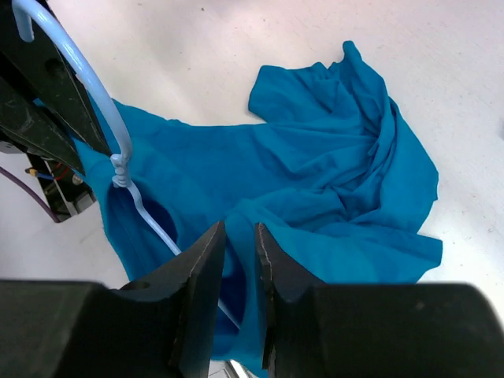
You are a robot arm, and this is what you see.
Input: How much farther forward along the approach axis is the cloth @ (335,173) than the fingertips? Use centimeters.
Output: 14.9 cm
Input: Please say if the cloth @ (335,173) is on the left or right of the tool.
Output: right
